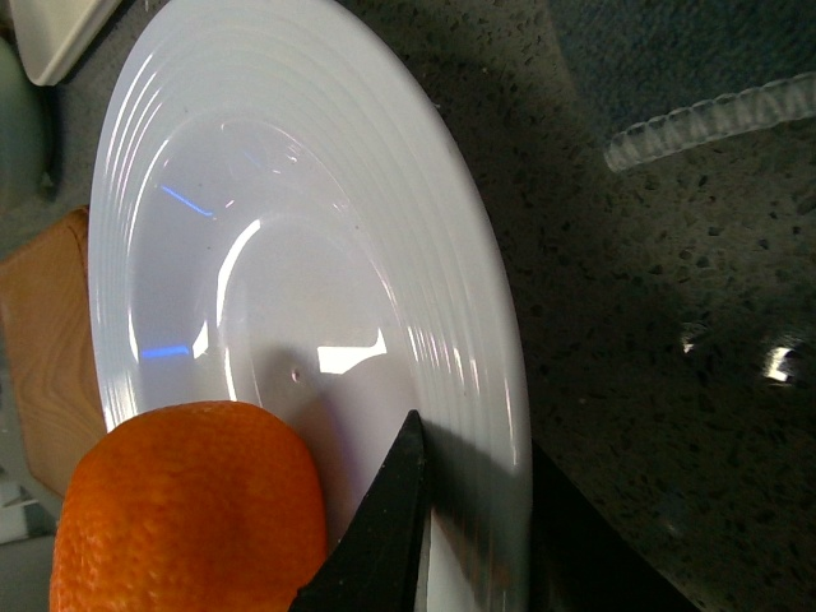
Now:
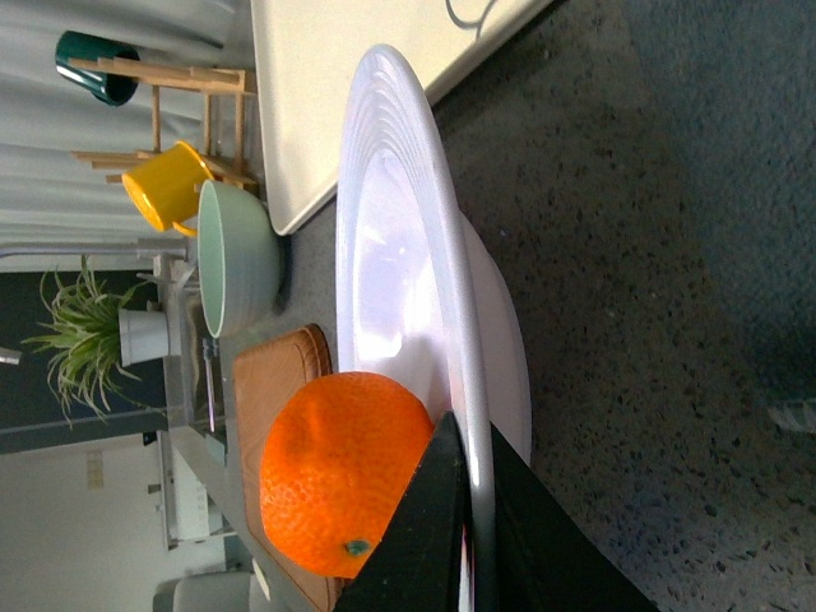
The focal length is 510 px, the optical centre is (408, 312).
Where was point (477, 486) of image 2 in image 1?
on the gripper
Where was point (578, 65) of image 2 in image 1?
out of view
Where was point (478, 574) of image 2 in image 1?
on the gripper
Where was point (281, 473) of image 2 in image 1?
moved
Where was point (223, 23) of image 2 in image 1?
out of view
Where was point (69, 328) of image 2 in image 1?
out of view
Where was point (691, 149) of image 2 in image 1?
out of view
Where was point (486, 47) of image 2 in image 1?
out of view
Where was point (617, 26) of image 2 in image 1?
out of view
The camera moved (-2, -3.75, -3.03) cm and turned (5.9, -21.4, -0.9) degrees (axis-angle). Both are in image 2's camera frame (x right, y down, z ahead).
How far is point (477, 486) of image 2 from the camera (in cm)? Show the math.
In image 1: it moves with the camera, so can't triangulate
Depth: about 7.7 cm
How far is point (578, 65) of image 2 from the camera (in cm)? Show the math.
In image 1: out of view, so can't triangulate
Depth: about 15.7 cm
